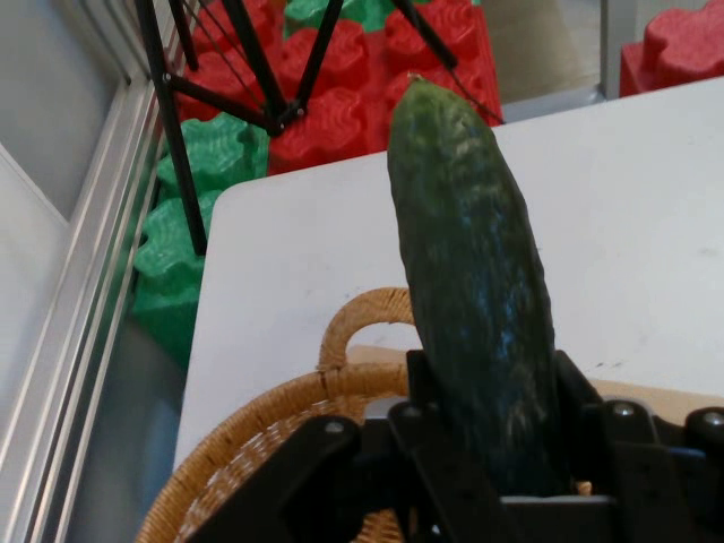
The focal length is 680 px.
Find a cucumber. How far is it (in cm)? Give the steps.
Pixel: (468, 251)
Endpoints: (412, 302), (543, 275)
Size in the image = sqrt((543 - 412)**2 + (302 - 275)**2) = 134 px
Actual size ~ 3.1 cm
Depth = focal length * actual size / size in the image = 680 * 3.1 / 134 = 15.7 cm
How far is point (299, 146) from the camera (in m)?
0.815
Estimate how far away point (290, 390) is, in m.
0.426
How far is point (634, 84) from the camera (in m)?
0.800
